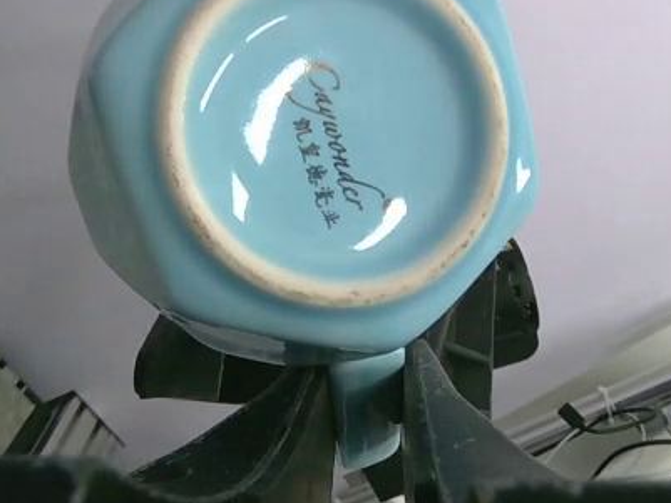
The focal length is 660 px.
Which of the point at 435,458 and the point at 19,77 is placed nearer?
the point at 435,458

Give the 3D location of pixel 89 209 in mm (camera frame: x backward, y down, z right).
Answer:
(-100, -6, -36)

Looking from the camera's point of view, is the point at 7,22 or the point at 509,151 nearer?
the point at 509,151

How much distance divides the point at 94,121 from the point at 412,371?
65 millimetres

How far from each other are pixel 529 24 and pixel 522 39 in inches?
0.60

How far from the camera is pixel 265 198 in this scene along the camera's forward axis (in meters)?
0.094

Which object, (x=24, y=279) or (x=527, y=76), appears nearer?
(x=527, y=76)

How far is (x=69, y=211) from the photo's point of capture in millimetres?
680

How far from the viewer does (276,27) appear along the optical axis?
0.093 m

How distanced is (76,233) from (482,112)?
65.7 centimetres

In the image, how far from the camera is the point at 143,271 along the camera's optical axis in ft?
0.324

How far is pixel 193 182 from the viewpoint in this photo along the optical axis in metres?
0.092

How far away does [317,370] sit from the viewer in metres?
0.118

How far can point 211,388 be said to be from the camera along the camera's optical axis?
0.248 metres

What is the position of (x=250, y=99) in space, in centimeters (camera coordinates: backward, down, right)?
(-9.4, -2.1, -1.2)

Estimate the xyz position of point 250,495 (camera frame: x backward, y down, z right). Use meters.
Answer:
(-0.061, 0.023, -0.008)

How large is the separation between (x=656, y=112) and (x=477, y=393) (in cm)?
56.3

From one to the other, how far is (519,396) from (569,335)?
4.27 inches

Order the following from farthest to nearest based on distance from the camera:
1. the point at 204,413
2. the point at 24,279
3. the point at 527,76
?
the point at 204,413, the point at 24,279, the point at 527,76

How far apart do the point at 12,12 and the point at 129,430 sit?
1.520 ft

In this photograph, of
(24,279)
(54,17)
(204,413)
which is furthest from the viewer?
(204,413)

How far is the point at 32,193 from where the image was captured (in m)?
0.669

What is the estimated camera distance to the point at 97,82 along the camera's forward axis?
9.4cm
